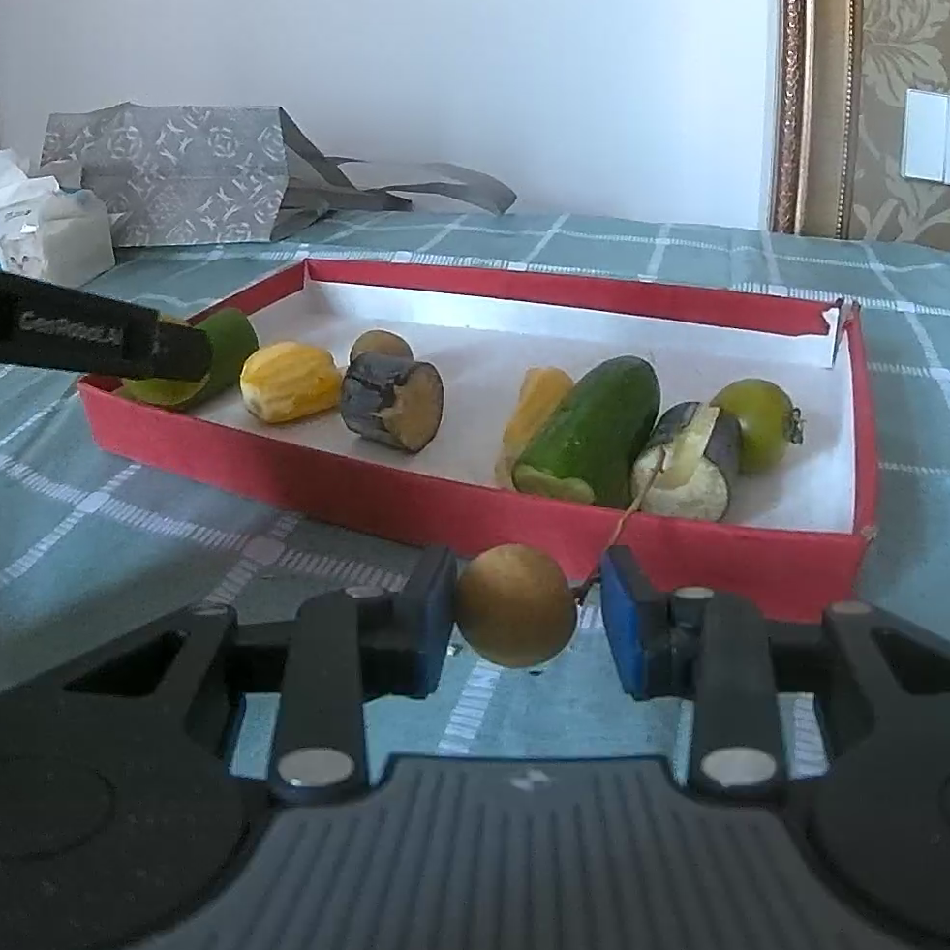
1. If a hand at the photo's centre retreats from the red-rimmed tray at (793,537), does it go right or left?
left
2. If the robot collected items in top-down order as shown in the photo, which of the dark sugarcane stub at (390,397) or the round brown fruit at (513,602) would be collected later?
the round brown fruit
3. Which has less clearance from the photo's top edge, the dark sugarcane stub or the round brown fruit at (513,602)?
the dark sugarcane stub
